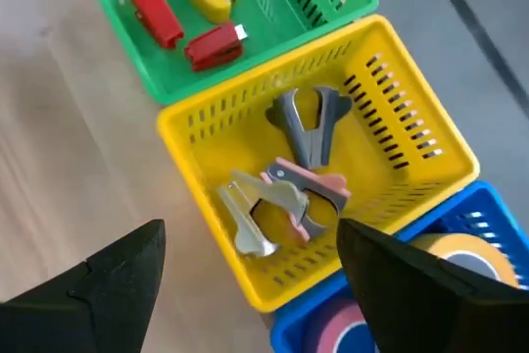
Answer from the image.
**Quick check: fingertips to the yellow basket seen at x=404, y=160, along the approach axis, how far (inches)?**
4.4 inches

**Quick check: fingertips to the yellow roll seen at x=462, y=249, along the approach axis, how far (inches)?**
2.0 inches

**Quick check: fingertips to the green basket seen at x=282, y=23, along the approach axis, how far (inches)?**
6.7 inches

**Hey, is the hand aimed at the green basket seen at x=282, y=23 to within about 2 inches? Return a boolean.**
False

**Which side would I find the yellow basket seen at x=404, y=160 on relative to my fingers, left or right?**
Right

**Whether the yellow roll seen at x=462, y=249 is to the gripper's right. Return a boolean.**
True

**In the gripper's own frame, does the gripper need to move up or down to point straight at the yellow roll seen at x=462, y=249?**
Down

